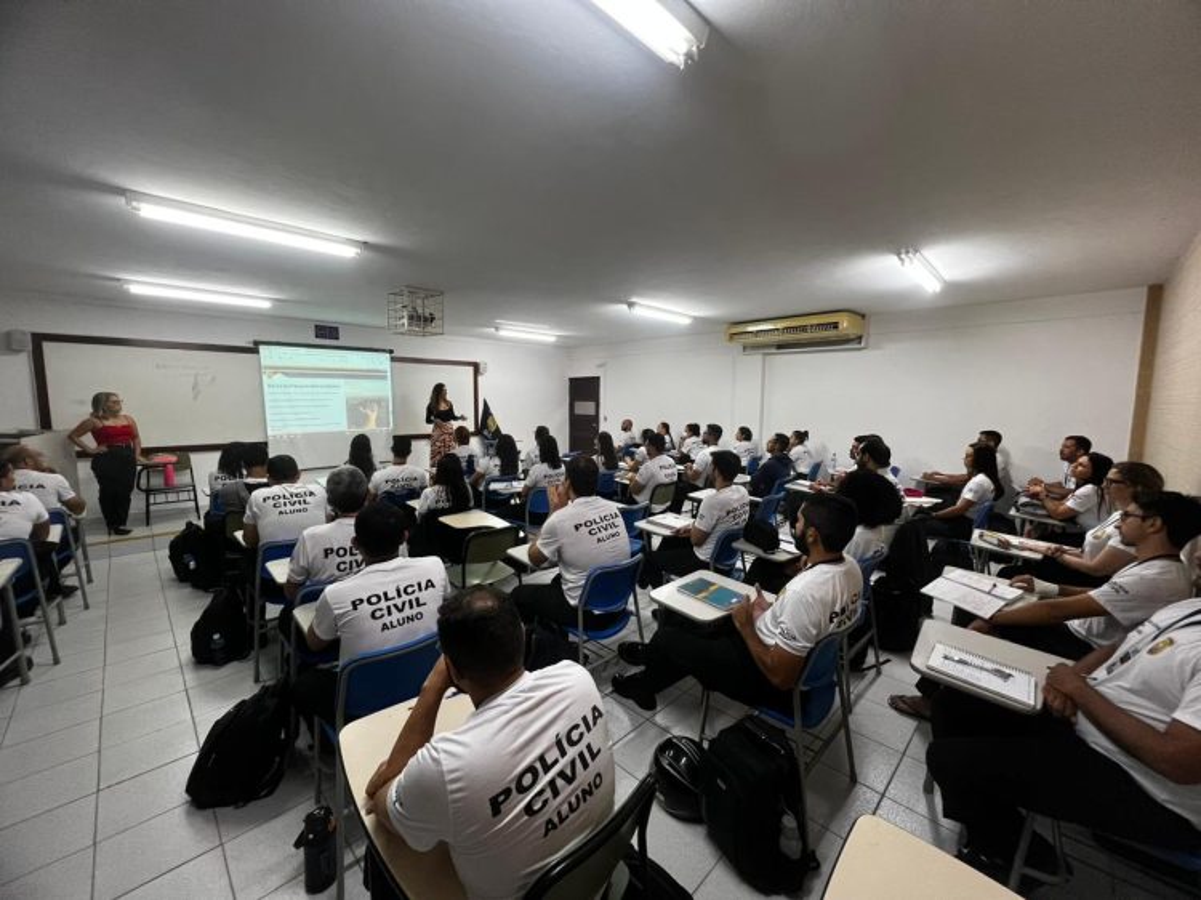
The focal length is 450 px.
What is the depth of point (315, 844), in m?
1.551
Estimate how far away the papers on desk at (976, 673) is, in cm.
155.0
